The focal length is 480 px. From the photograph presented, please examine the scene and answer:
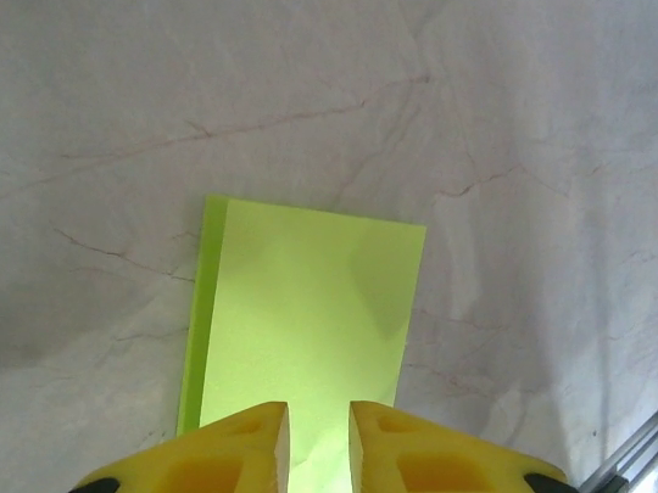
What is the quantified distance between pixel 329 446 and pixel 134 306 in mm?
93

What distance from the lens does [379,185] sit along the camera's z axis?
17.7 cm

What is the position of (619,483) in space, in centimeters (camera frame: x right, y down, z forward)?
(26.0, 21.2, 43.1)

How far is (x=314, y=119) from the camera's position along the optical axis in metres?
0.153

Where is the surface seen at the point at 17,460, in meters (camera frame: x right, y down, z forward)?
(-0.074, 0.051, 0.111)

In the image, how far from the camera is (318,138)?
6.10 inches

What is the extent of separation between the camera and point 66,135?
0.107 meters

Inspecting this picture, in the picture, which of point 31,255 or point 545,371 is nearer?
point 31,255

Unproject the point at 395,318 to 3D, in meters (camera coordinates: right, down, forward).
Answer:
(0.026, 0.028, 0.188)

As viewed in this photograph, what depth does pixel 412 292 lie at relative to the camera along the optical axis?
0.193 meters

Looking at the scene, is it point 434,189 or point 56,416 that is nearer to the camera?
point 56,416

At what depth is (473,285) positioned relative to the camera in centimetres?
23.0

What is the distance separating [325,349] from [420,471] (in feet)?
0.313

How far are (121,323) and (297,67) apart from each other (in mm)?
90

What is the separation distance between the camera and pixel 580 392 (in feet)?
1.145

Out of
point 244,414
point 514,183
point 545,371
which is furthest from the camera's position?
point 545,371

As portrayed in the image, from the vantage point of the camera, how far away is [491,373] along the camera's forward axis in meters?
0.257

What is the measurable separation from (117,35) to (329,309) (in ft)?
0.335

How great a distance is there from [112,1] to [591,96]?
0.888 ft

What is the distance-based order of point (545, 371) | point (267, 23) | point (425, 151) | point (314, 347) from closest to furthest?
point (267, 23)
point (314, 347)
point (425, 151)
point (545, 371)

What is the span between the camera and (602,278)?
0.341 metres

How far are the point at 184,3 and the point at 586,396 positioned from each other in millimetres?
372

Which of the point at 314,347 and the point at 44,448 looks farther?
the point at 314,347
